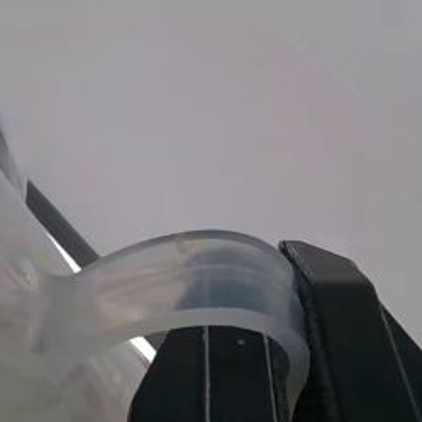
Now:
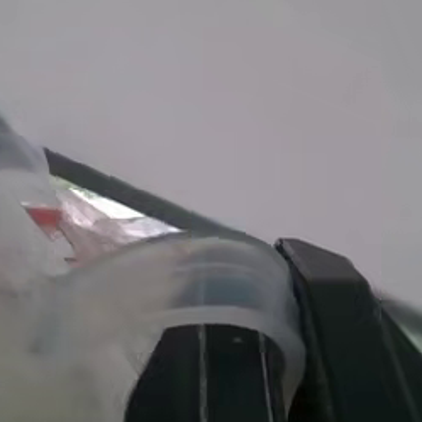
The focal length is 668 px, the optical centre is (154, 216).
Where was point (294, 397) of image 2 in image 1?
on the gripper
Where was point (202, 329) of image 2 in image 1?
on the gripper
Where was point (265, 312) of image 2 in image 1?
on the gripper
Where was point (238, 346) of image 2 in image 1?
on the gripper
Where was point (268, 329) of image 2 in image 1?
on the gripper
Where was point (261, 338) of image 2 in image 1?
on the gripper
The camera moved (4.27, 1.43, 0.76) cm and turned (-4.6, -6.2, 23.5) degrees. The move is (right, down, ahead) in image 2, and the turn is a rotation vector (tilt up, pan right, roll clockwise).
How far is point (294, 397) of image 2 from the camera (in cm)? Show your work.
Same point in image 1: it moves with the camera, so can't triangulate
Estimated depth ≈ 7.2 cm
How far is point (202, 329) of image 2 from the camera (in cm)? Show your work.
Same point in image 1: it moves with the camera, so can't triangulate
Estimated depth ≈ 7.1 cm
